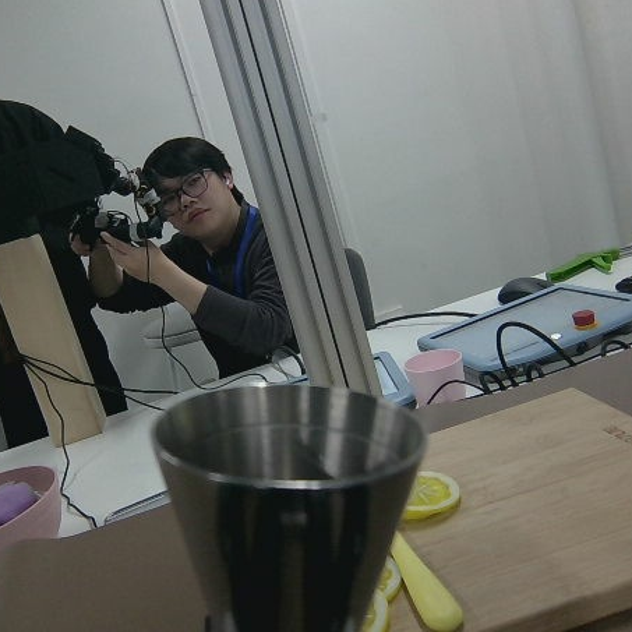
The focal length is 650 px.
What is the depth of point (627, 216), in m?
2.308
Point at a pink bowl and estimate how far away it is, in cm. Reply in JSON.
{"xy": [35, 523], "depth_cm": 75.3}
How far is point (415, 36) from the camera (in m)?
2.482
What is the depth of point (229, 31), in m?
0.553
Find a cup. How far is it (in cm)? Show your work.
Position in the image: (431, 367)
Edges: (408, 381), (462, 372)
Size in the image = √((462 − 408)² + (381 − 372)²) = 55 px
Physical size ≈ 6.8 cm
Depth = focal length × physical size ÷ size in the image = 650 × 6.8 ÷ 55 = 80.4 cm
